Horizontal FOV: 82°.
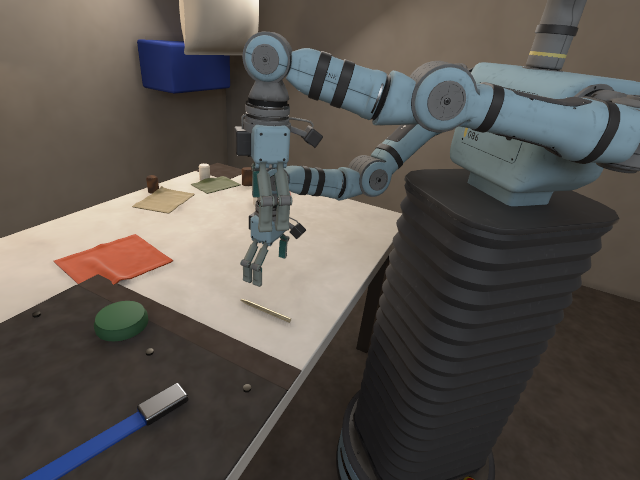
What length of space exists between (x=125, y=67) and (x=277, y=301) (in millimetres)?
2242

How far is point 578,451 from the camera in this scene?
1.50 m

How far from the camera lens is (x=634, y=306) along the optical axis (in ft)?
8.09

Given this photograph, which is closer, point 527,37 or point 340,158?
point 527,37

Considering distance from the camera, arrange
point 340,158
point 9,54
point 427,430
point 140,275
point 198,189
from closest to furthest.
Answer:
point 427,430 < point 140,275 < point 198,189 < point 9,54 < point 340,158

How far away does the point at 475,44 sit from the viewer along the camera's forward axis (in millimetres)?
2345

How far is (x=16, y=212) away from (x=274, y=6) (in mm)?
2257

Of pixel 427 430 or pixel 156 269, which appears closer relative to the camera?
pixel 427 430

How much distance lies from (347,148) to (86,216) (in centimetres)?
212.5

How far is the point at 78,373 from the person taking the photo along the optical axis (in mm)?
721

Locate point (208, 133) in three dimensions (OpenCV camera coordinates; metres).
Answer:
(-0.994, -0.950, 3.270)

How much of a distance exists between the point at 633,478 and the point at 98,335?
1.95 m

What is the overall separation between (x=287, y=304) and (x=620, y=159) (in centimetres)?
74.4

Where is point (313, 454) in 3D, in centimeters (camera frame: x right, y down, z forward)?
(-2.5, 81.2, 138.8)

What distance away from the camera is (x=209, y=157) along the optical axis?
3372 mm

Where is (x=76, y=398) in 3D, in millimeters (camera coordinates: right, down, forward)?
(-448, 292, 675)

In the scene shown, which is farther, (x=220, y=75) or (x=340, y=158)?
(x=340, y=158)

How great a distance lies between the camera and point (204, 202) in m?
1.49

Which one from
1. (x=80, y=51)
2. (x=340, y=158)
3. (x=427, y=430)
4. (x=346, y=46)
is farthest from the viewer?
(x=340, y=158)

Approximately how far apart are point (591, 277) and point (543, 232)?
246.4 centimetres

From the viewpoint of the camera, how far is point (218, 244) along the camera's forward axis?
121.1cm

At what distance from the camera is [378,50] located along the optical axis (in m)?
2.61

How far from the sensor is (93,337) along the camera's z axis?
2.640 feet
